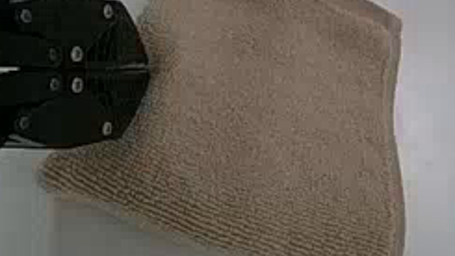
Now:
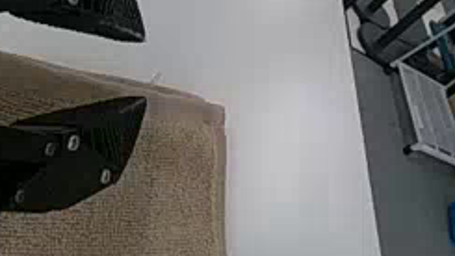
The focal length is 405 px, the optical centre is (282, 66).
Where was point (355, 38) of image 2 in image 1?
out of view
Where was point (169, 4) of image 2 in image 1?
out of view
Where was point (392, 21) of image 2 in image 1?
out of view
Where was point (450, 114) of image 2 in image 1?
out of view
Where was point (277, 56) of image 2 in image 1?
out of view
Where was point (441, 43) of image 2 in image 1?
out of view
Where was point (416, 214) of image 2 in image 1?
out of view
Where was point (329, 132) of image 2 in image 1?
out of view
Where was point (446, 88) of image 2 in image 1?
out of view
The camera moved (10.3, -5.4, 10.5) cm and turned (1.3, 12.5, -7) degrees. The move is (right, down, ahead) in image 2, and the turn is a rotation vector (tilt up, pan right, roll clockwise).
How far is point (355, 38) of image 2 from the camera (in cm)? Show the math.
Match in image 1: out of view, so can't triangulate
Depth by eye ≈ 227.1 cm
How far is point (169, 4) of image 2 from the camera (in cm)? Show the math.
Match in image 1: out of view, so can't triangulate
Depth by eye ≈ 36.2 cm
